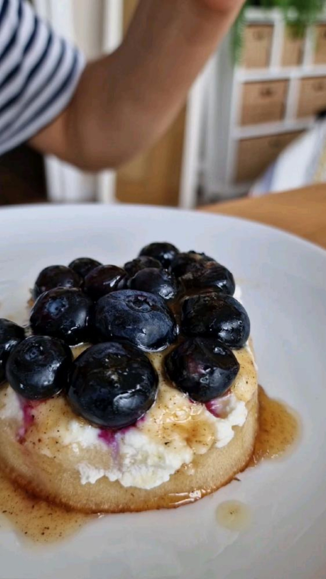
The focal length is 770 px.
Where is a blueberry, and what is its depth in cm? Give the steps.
Pixel: (112, 384)
Endpoints: (68, 397), (155, 371)
Apparent size = sqrt((155 - 68)^2 + (397 - 371)^2) = 91 px
Physical size ≈ 1.9 cm
Depth = focal length * physical size / apparent size = 770 * 1.9 / 91 = 16.1 cm
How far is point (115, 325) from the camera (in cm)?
17.1
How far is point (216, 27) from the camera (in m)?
0.236
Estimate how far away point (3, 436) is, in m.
0.178
